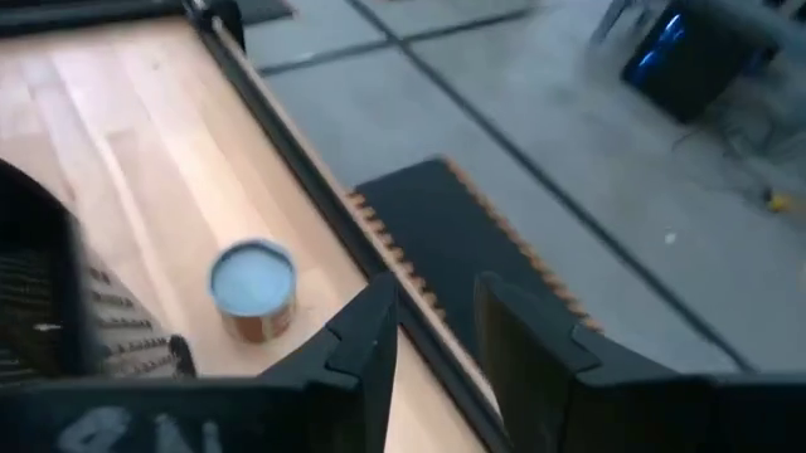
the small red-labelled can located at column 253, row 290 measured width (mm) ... 60
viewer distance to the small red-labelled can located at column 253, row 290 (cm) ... 30
